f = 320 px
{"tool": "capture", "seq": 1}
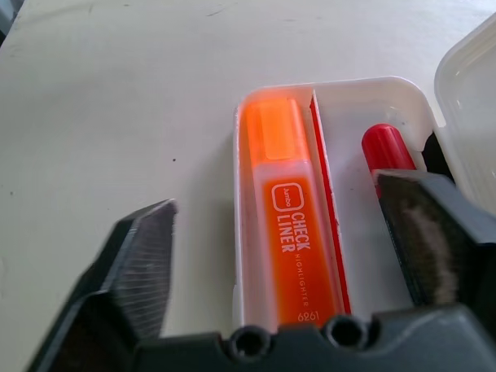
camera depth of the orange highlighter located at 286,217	122 mm
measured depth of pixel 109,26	203 mm
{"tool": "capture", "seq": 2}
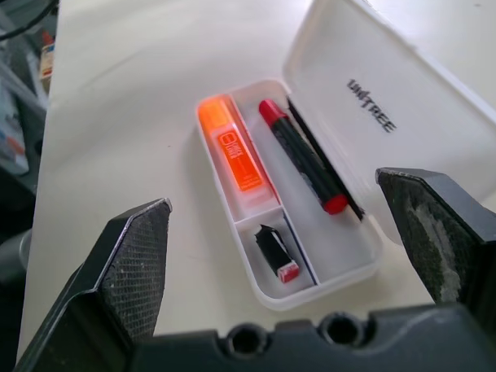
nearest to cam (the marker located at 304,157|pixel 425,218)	pixel 425,218
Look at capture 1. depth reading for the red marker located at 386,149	133 mm
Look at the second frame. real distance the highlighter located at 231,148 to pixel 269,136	41 mm
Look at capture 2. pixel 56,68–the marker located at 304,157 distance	347 mm
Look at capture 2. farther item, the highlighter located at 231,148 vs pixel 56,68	pixel 56,68
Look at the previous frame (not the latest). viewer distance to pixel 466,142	128 mm
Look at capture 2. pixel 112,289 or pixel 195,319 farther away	pixel 195,319
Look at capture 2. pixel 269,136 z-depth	276 mm
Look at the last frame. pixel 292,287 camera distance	201 mm
